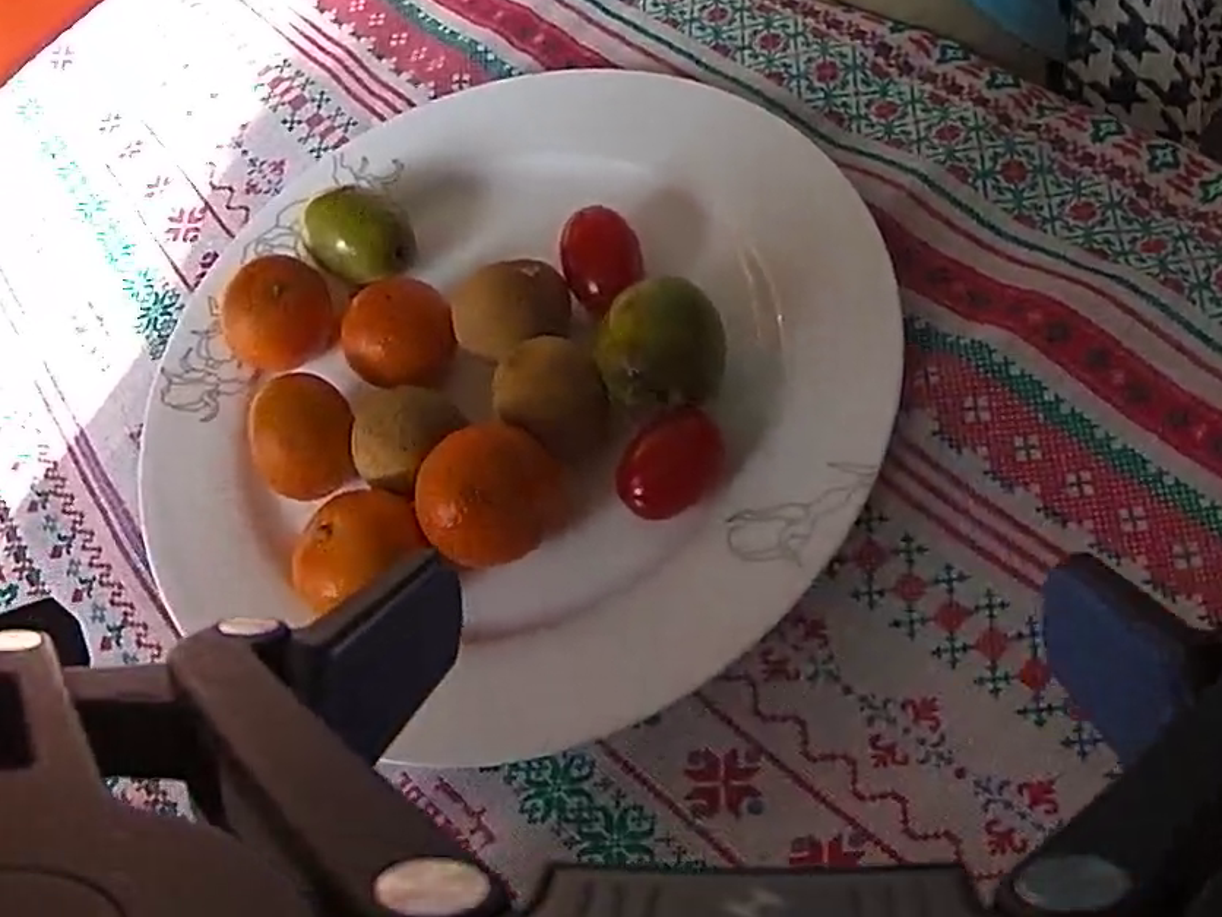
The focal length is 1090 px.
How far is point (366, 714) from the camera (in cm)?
10.1
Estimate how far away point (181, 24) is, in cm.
38.7
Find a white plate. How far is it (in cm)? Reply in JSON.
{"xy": [616, 619], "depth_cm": 22.1}
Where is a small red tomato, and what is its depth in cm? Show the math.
Position in the image: (673, 461)
Endpoints: (622, 498), (719, 433)
Apparent size = sqrt((719 - 622)^2 + (498 - 433)^2) = 117 px
True size: about 2.5 cm
Depth = focal length * true size / apparent size = 1090 * 2.5 / 117 = 23.3 cm
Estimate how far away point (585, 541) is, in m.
0.24
